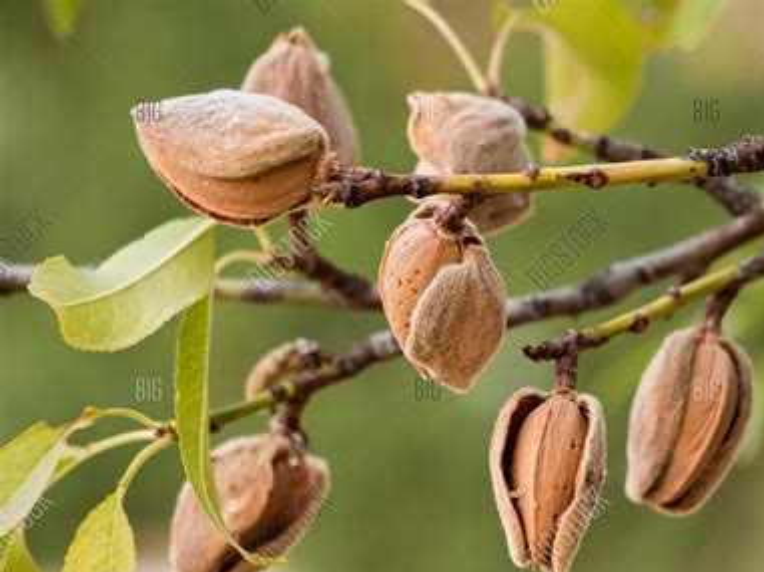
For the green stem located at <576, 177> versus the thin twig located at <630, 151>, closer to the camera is the green stem.
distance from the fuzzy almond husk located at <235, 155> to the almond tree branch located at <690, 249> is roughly 15.5 centimeters
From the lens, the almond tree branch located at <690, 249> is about 50.4 centimeters away.
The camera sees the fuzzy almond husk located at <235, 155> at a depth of 38.3 centimeters.
